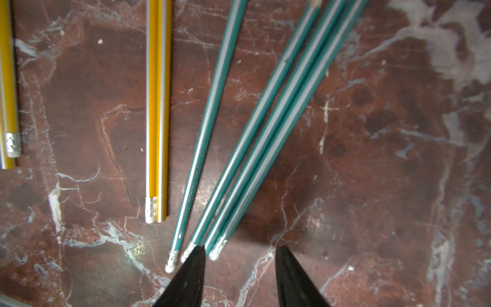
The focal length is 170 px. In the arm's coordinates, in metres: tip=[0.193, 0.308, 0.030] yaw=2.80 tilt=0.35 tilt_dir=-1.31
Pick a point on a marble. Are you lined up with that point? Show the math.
Marble: at (374, 195)
Going straight down, the gripper lands at: (247, 227)
Gap right in the picture ≈ 0.074 m
Gap up in the picture ≈ 0.028 m
Picture right, in the arm's axes = (cos(yaw), sin(yaw)) = (cos(2.80), sin(2.80)) = (-0.942, 0.335)
Picture up, in the arm's axes = (-sin(yaw), cos(yaw)) = (-0.335, -0.942)
Move = gap right * picture right + gap up * picture up = 0.074 * (-0.942, 0.335) + 0.028 * (-0.335, -0.942) = (-0.079, -0.002) m
New position = tip + move = (0.193, 0.308) + (-0.079, -0.002) = (0.114, 0.306) m
Length of the move = sqrt((-0.079)^2 + (-0.002)^2) = 0.079 m
Lined up (within 0.02 m)? 0.079 >= 0.02, so no
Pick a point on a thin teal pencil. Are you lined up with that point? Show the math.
Thin teal pencil: at (270, 157)
Going straight down, the gripper lands at: (247, 227)
Gap right in the picture ≈ 0.014 m
Gap up in the picture ≈ 0.047 m
Picture right, in the arm's axes = (cos(yaw), sin(yaw)) = (cos(2.80), sin(2.80)) = (-0.942, 0.335)
Picture up, in the arm's axes = (-sin(yaw), cos(yaw)) = (-0.335, -0.942)
Move = gap right * picture right + gap up * picture up = 0.014 * (-0.942, 0.335) + 0.047 * (-0.335, -0.942) = (-0.029, -0.040) m
New position = tip + move = (0.193, 0.308) + (-0.029, -0.040) = (0.164, 0.268) m
Length of the move = sqrt((-0.029)^2 + (-0.040)^2) = 0.049 m
Lined up (within 0.02 m)? 0.049 >= 0.02, so no
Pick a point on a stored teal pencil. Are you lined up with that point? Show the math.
Stored teal pencil: at (285, 62)
Going straight down, the gripper lands at: (247, 227)
Gap right in the picture ≈ 0.019 m
Gap up in the picture ≈ 0.096 m
Picture right, in the arm's axes = (cos(yaw), sin(yaw)) = (cos(2.80), sin(2.80)) = (-0.942, 0.335)
Picture up, in the arm's axes = (-sin(yaw), cos(yaw)) = (-0.335, -0.942)
Move = gap right * picture right + gap up * picture up = 0.019 * (-0.942, 0.335) + 0.096 * (-0.335, -0.942) = (-0.050, -0.084) m
New position = tip + move = (0.193, 0.308) + (-0.050, -0.084) = (0.143, 0.224) m
Length of the move = sqrt((-0.050)^2 + (-0.084)^2) = 0.098 m
Lined up (within 0.02 m)? 0.098 >= 0.02, so no
